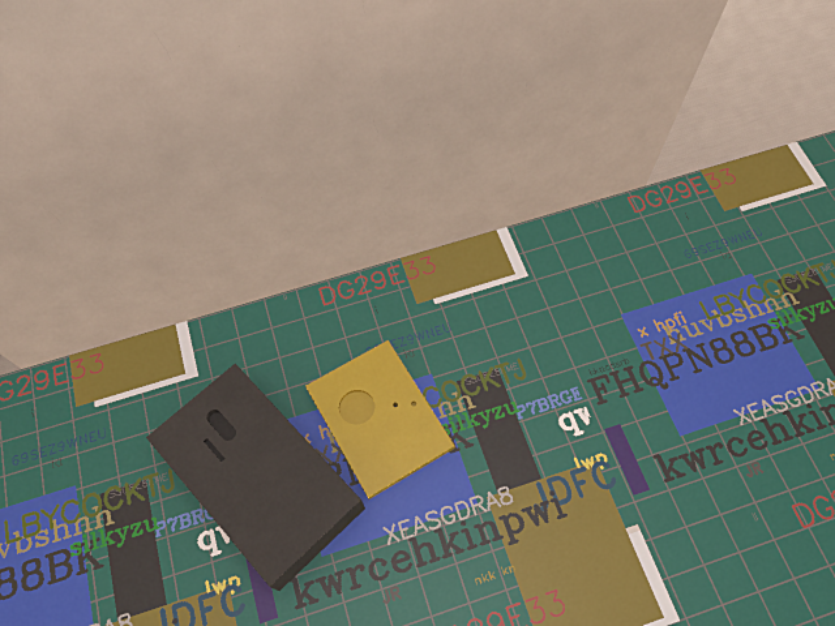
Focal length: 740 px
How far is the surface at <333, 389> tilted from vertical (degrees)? 90°
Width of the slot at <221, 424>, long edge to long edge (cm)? 1.3 cm
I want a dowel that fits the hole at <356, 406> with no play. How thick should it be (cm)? 3.3 cm
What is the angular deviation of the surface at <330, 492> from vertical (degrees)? 90°
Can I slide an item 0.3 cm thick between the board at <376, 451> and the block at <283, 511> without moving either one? yes
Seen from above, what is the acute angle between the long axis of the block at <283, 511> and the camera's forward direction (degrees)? 41°
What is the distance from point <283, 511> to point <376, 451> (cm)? 9.8 cm
